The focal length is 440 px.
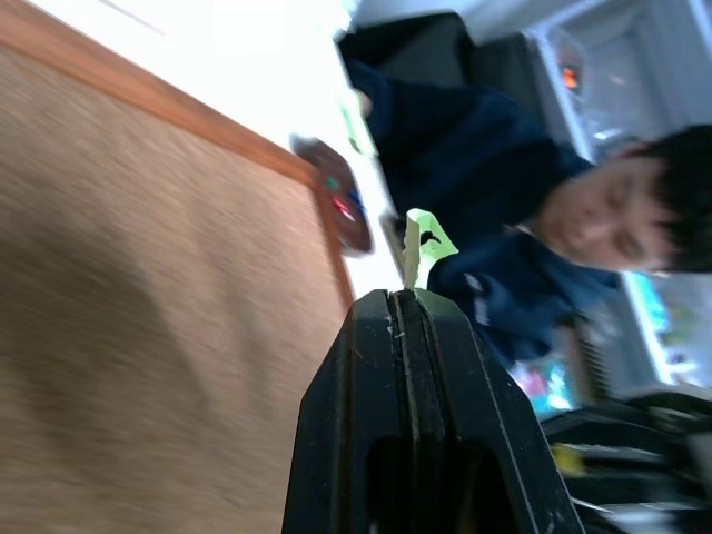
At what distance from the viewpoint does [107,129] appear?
0.145 m

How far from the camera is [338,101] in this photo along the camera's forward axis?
20.11 inches

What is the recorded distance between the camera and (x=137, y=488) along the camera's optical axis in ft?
0.369

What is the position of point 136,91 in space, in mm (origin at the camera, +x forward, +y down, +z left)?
(162, -67, 83)

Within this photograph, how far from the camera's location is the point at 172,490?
0.122 meters

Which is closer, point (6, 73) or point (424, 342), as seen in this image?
point (424, 342)

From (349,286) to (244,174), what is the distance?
0.359ft

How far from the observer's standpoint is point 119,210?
0.138m

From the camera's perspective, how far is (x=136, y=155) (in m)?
0.153

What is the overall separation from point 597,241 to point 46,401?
0.641 meters

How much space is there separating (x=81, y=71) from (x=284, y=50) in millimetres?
274

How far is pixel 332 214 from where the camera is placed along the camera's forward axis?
0.321 metres

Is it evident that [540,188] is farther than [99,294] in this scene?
Yes

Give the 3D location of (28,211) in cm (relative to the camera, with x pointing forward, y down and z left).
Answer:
(11.0, -1.5, 8.3)

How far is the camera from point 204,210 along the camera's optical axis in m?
0.180

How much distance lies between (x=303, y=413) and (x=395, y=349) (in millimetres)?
17

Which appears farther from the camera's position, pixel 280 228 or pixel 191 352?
pixel 280 228

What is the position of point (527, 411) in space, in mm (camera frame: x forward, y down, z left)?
(61, 20, -24)

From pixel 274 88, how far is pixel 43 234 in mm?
248

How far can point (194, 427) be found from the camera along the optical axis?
137mm

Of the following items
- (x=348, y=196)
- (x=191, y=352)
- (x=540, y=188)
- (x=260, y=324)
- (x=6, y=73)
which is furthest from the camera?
(x=540, y=188)

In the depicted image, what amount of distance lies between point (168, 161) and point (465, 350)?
0.482 ft

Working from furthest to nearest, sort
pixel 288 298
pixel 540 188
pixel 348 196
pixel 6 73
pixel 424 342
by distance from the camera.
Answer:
pixel 540 188, pixel 348 196, pixel 288 298, pixel 6 73, pixel 424 342
